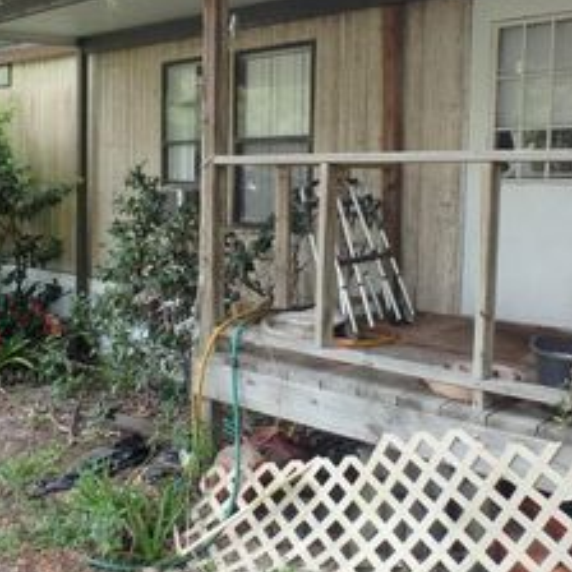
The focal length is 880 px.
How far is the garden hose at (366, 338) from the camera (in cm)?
442.4
